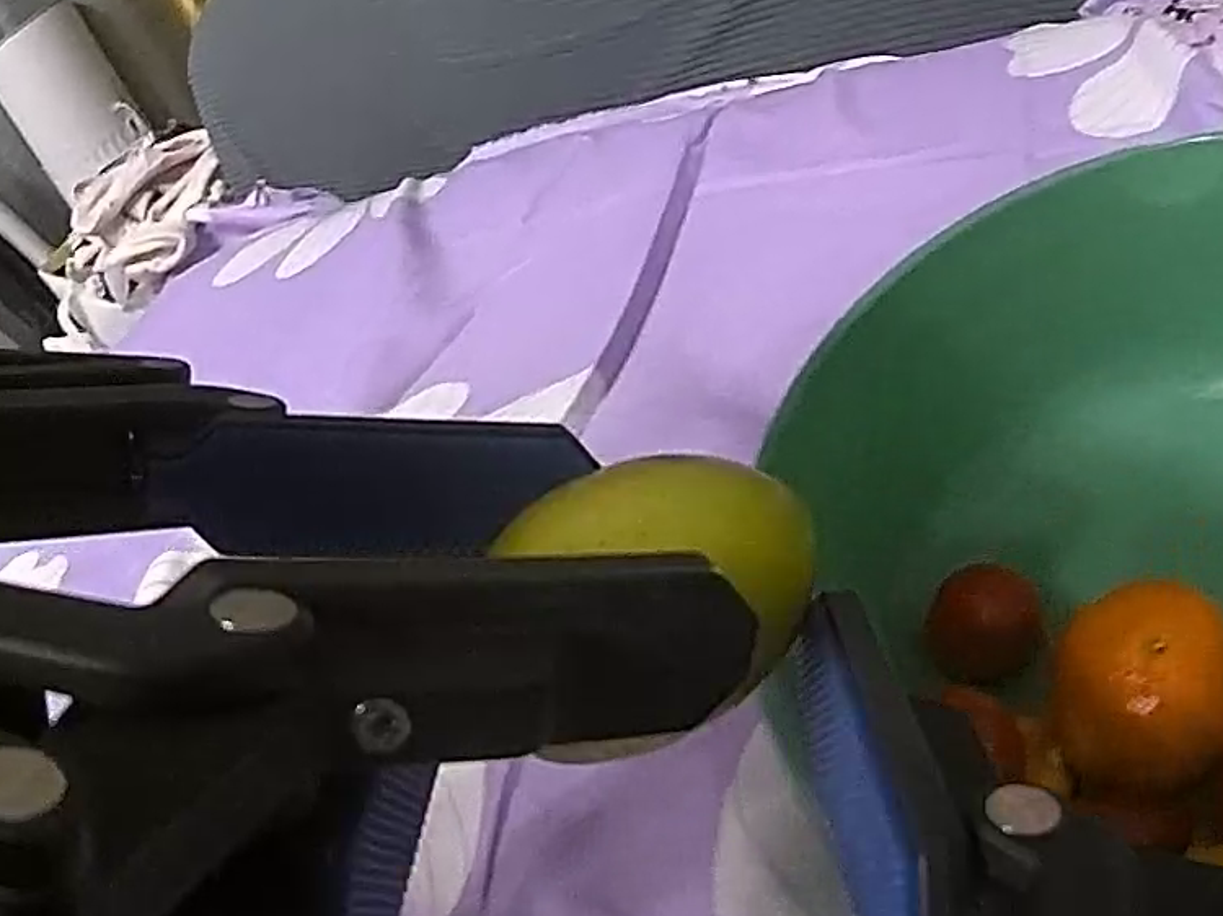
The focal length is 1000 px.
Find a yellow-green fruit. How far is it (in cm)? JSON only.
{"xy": [653, 504], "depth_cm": 11.0}
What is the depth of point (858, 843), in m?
0.09
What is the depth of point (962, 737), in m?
0.09
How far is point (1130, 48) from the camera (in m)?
0.41
